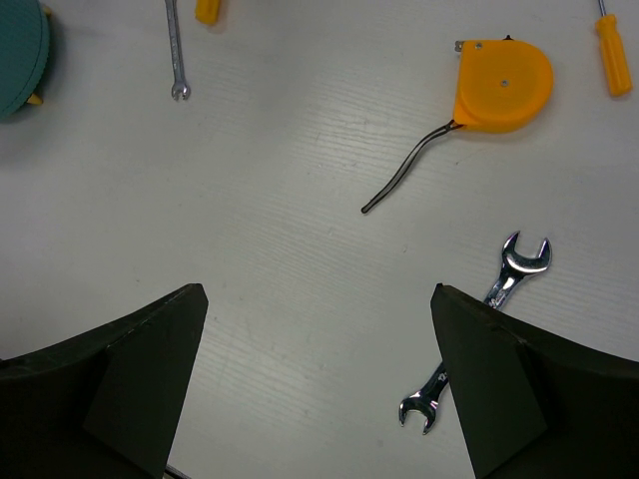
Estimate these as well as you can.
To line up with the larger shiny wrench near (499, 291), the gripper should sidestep right.
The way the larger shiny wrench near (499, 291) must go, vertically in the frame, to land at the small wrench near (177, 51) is up.
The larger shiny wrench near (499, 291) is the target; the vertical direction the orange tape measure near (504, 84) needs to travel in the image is down.
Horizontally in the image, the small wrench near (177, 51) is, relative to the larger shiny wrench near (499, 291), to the left.
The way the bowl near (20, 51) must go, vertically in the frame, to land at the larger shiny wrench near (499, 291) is down.
